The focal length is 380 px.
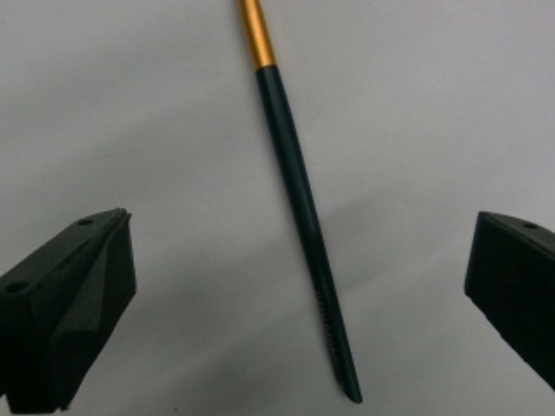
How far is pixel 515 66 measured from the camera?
12.8 cm

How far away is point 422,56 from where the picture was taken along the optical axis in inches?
4.93

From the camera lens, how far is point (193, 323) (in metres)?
0.12

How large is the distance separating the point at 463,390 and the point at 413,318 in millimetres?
30

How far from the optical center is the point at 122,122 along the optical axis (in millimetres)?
115

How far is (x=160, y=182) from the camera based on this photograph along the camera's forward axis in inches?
4.56

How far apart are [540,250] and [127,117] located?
0.11 m

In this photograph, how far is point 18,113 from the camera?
0.366 ft

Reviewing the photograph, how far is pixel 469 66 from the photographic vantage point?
12.7 centimetres

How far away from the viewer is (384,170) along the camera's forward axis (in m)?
0.12

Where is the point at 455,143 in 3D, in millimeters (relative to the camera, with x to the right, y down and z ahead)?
(58, -21, 126)

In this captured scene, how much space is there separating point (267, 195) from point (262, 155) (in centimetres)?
1.3

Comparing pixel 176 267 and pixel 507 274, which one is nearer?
pixel 507 274

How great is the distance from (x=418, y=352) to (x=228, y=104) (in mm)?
100

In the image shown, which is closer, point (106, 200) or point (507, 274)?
point (507, 274)

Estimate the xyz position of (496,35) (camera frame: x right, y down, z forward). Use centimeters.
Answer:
(7.3, -5.8, 12.8)

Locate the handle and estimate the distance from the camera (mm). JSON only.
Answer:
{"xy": [290, 156], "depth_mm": 117}
